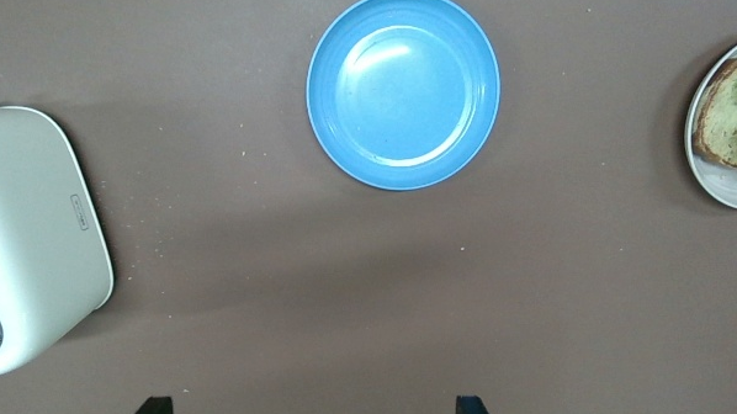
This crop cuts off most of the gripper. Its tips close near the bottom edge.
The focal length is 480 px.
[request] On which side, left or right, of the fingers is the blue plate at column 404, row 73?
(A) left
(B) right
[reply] B
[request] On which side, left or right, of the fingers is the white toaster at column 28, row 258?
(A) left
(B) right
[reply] A
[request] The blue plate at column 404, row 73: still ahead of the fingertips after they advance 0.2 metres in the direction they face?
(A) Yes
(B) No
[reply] A
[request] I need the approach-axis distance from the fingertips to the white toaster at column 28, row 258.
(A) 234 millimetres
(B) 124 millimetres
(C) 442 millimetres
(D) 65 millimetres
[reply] A
